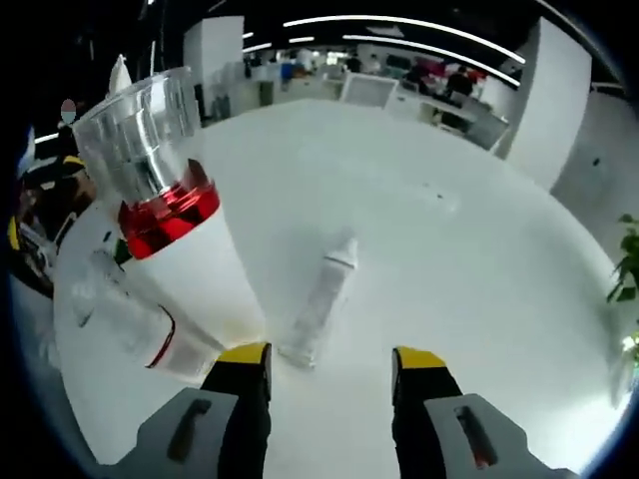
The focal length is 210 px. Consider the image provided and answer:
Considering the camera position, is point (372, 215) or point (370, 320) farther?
point (372, 215)

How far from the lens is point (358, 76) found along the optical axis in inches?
44.42

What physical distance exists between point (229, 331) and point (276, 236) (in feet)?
0.430

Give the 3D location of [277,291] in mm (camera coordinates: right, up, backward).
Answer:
(-48, -36, -175)

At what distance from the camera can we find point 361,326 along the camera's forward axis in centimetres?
16.0

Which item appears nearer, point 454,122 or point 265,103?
point 454,122

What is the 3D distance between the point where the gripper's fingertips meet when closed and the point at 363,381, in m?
0.041

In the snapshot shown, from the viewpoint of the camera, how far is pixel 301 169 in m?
0.318

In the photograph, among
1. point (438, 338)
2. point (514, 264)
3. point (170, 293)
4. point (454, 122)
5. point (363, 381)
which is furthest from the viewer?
point (454, 122)

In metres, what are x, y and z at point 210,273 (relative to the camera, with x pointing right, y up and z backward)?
(-0.047, -0.009, -0.072)

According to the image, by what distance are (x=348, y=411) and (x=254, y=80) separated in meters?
3.515

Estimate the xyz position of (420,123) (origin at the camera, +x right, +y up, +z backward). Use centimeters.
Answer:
(33.8, 48.8, -66.0)

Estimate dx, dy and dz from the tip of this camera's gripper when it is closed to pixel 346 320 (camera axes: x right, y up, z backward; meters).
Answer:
(0.000, -0.001, -0.035)

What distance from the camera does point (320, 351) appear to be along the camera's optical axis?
0.474ft

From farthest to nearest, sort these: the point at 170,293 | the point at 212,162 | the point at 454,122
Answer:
the point at 454,122 > the point at 212,162 > the point at 170,293

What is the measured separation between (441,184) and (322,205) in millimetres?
226

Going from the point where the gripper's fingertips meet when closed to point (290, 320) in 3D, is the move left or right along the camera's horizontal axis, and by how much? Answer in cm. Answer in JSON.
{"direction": "left", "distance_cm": 4.5}

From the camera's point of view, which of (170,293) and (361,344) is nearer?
(170,293)

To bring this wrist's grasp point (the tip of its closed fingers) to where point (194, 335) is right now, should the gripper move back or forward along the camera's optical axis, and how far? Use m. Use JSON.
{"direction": "back", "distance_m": 0.047}

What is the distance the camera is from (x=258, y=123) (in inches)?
20.25

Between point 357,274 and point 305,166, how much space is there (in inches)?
8.55

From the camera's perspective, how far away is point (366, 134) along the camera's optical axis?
464 mm

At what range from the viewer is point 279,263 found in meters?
0.195

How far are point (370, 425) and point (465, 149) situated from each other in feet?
2.406

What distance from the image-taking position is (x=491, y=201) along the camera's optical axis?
32.1cm

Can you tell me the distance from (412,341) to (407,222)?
148 mm

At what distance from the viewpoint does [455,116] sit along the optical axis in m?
1.570
